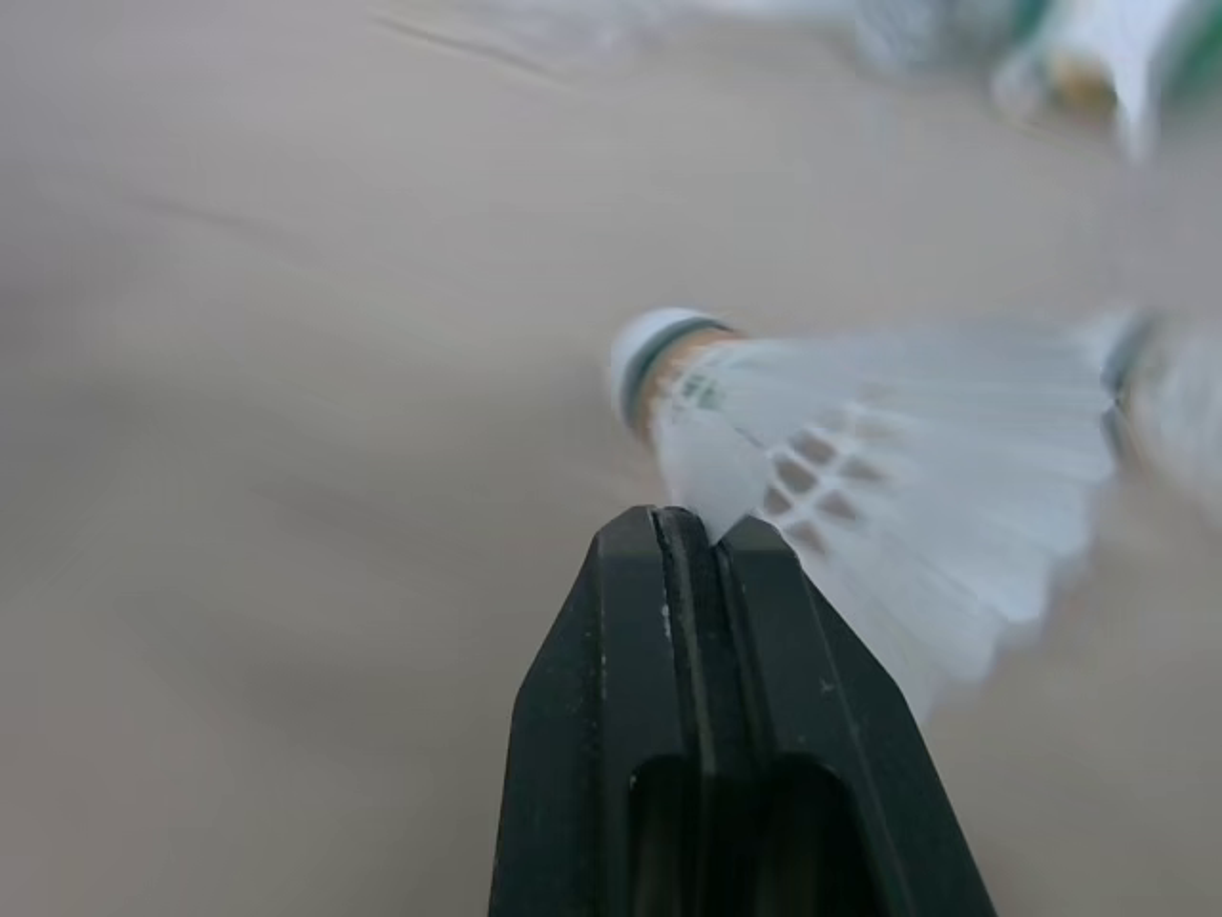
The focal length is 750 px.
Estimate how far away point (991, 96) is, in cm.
39.2
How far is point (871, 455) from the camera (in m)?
0.138
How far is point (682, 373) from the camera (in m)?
0.133
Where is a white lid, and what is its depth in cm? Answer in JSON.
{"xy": [642, 339], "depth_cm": 14.1}
